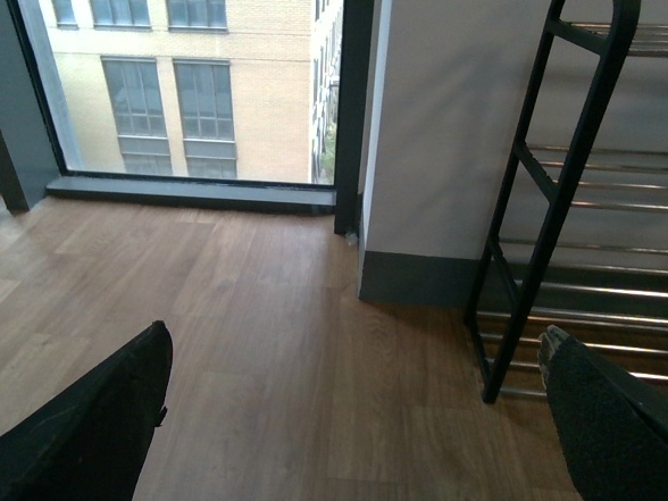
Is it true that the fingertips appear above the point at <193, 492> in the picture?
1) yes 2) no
1
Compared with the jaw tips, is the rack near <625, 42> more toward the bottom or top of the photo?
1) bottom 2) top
2
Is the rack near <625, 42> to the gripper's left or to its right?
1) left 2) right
2
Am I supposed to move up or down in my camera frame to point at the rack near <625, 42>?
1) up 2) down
1
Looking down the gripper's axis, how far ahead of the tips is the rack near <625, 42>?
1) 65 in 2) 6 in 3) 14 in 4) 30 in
3
